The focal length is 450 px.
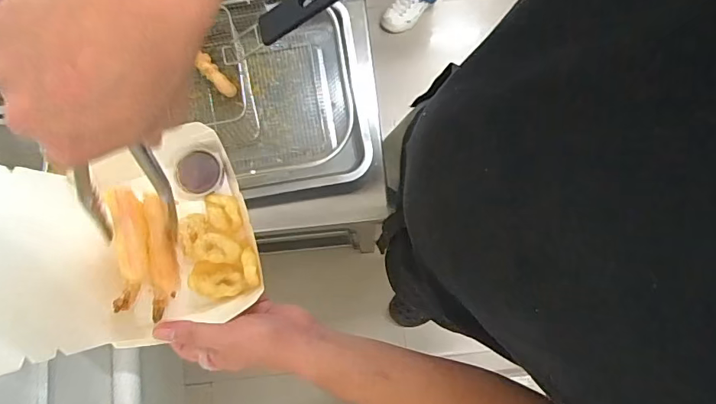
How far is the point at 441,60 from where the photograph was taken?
143.2 centimetres

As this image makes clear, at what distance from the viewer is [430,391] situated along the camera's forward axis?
0.38 m

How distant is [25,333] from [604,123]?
0.46m

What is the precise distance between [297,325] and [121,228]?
17.7 centimetres

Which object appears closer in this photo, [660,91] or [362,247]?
[660,91]

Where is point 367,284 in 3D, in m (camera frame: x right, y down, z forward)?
(0.028, 0.249, 1.374)

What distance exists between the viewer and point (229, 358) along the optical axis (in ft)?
1.30

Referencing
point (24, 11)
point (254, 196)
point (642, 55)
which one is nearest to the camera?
point (24, 11)

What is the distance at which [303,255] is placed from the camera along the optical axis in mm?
1360

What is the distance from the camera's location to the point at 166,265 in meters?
0.41

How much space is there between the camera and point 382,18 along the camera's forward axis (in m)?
1.46

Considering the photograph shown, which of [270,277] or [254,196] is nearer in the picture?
[254,196]

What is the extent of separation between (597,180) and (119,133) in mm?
337

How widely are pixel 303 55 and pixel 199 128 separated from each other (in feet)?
0.99

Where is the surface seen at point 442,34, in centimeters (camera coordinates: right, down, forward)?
(27.5, -54.4, 145.6)

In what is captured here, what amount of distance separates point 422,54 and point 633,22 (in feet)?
3.84

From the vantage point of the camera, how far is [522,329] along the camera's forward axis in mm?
356

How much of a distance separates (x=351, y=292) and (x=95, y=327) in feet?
3.27

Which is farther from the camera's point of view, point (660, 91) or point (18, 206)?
point (18, 206)

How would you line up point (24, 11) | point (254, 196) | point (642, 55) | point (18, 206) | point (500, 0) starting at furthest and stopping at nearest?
point (500, 0) → point (254, 196) → point (18, 206) → point (642, 55) → point (24, 11)

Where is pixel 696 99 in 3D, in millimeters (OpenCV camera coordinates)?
(243, -73, 319)

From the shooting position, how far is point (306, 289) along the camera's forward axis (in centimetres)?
133.3

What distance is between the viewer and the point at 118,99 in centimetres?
21.1
